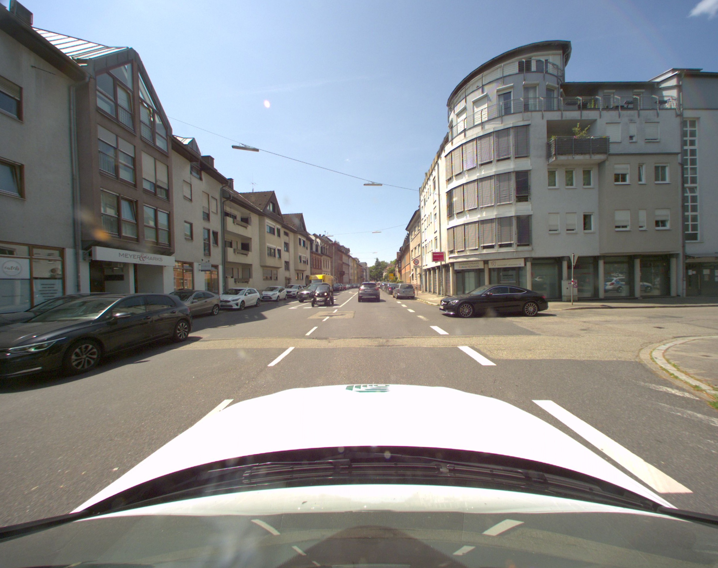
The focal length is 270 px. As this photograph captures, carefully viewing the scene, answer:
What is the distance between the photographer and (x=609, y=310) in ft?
41.4

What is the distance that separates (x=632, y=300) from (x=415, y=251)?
25610mm

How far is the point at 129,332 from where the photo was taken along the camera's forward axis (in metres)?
5.95

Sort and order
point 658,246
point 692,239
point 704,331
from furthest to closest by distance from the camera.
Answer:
point 692,239 > point 658,246 > point 704,331

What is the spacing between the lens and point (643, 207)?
53.8 feet

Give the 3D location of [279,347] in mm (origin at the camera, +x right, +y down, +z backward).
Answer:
(-2050, 1550, -6500)

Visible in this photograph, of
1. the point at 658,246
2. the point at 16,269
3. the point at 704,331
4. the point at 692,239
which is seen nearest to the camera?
the point at 704,331

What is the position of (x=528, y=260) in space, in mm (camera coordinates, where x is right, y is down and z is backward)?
(10304, -1328, -16801)

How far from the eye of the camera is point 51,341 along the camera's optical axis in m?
4.75

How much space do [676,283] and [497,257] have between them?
1135cm

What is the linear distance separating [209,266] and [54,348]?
16981 millimetres

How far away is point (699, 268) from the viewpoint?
1715 cm

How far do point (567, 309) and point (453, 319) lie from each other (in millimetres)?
7830

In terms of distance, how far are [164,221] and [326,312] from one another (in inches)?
449

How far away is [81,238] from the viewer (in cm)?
1175

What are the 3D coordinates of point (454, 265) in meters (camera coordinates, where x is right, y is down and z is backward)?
(6.89, -1.27, -20.42)

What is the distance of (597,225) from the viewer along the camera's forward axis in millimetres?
16826

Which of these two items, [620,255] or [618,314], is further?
[620,255]

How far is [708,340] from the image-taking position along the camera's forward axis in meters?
6.60

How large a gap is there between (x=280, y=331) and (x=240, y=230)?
21175 mm

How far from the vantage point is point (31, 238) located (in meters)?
9.96

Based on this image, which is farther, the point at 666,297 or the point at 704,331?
the point at 666,297
